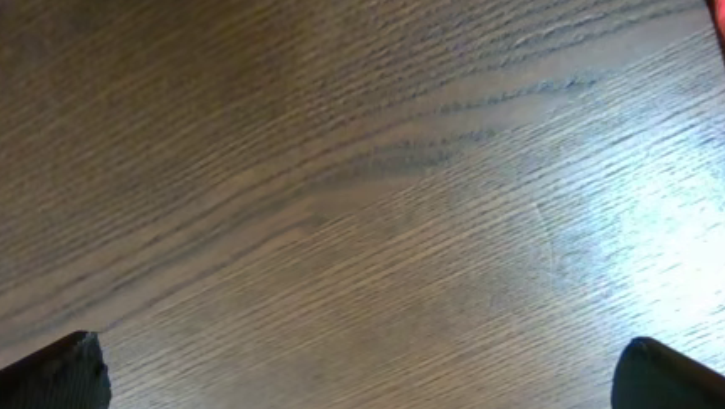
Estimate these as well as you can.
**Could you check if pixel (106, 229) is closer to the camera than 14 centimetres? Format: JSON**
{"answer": false}

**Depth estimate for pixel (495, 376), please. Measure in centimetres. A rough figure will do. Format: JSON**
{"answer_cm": 21}

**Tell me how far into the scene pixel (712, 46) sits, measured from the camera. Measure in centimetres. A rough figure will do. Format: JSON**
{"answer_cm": 16}

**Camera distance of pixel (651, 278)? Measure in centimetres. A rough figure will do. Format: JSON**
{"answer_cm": 20}

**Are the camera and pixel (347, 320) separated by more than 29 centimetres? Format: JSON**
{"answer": false}

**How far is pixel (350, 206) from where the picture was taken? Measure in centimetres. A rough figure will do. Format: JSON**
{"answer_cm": 18}

